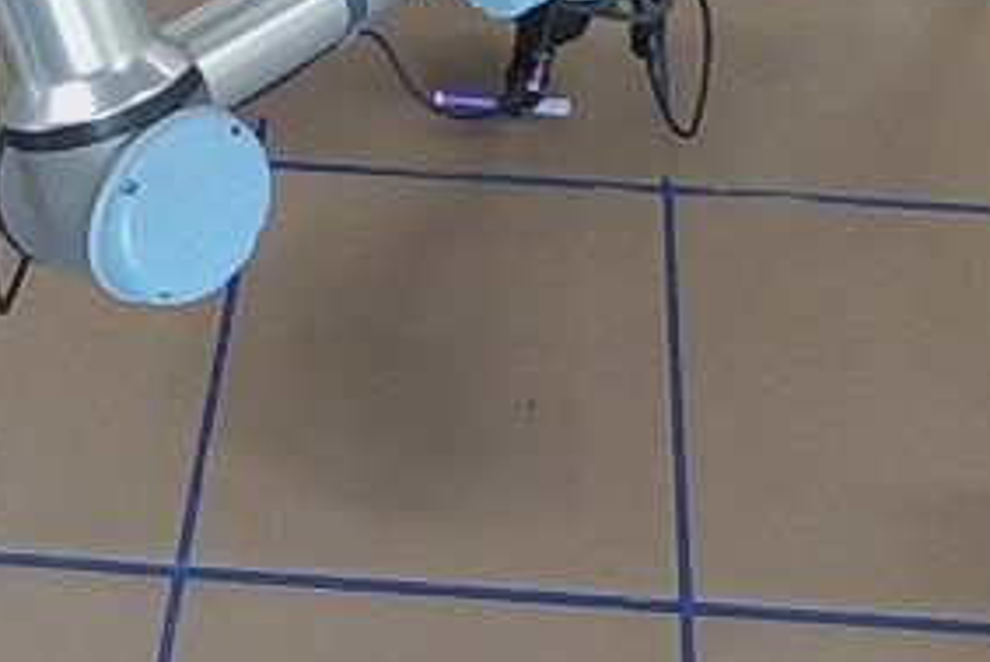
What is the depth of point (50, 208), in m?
0.73
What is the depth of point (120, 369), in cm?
112.5
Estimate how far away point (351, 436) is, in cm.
108.9
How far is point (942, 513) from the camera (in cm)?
105.4
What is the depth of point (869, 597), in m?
1.01
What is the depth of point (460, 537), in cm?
103.9
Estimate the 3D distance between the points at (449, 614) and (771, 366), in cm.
36.0
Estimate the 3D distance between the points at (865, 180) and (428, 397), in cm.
48.2
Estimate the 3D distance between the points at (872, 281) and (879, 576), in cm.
28.0
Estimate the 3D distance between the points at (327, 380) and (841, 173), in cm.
53.6
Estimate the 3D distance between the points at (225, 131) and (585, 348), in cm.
50.9
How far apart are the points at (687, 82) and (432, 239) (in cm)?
32.5
